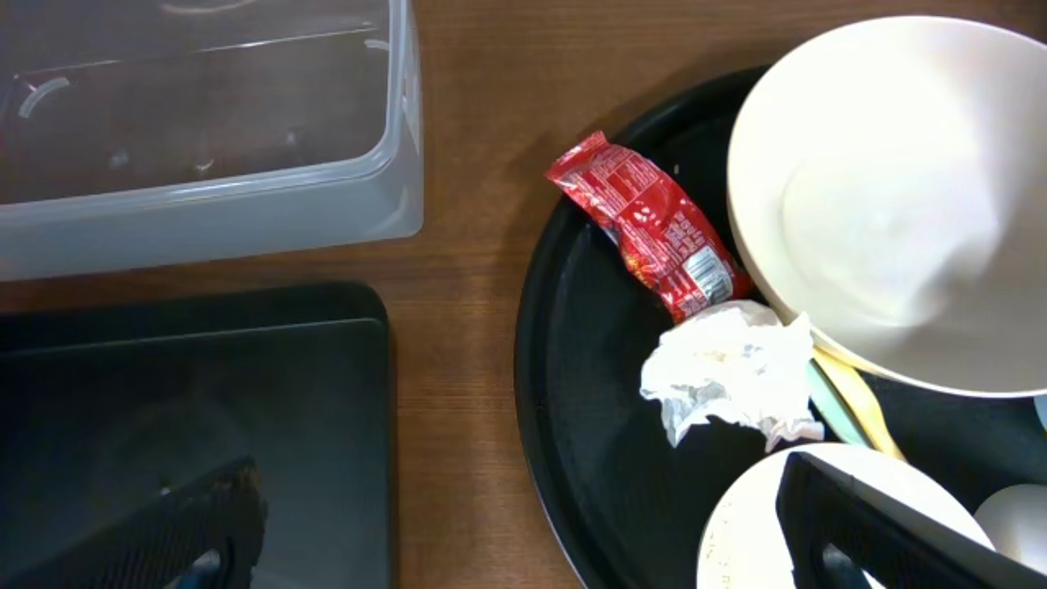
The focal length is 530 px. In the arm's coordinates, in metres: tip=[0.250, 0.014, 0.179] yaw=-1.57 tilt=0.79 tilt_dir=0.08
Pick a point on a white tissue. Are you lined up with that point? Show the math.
White tissue: at (725, 367)
Where the gripper would land if lowered vertically: (548, 480)
Error right in the picture ≈ 0.084 m
Error up in the picture ≈ 0.051 m
Picture right, in the arm's axes = (cos(yaw), sin(yaw)) = (cos(-1.57), sin(-1.57)) = (0.001, -1.000)
Picture up, in the arm's axes = (-sin(yaw), cos(yaw)) = (1.000, 0.001)
Move = error right × picture right + error up × picture up = 0.084 × (0.001, -1.000) + 0.051 × (1.000, 0.001) = (0.051, -0.084) m
Goal = tip + move = (0.250, 0.014) + (0.051, -0.084) = (0.301, -0.070) m
Distance to move = √(0.051² + (-0.084)²) = 0.098 m
Lined up (within 0.02 m)? 0.098 ≥ 0.02, so no
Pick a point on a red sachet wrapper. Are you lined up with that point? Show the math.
Red sachet wrapper: at (627, 193)
Where the gripper would land if lowered vertically: (548, 480)
Error right in the picture ≈ 0.042 m
Error up in the picture ≈ 0.143 m
Picture right, in the arm's axes = (cos(yaw), sin(yaw)) = (cos(-1.57), sin(-1.57)) = (0.001, -1.000)
Picture up, in the arm's axes = (-sin(yaw), cos(yaw)) = (1.000, 0.001)
Move = error right × picture right + error up × picture up = 0.042 × (0.001, -1.000) + 0.143 × (1.000, 0.001) = (0.143, -0.042) m
Goal = tip + move = (0.250, 0.014) + (0.143, -0.042) = (0.393, -0.028) m
Distance to move = √(0.143² + (-0.042)²) = 0.149 m
Lined up (within 0.02 m)? 0.149 ≥ 0.02, so no
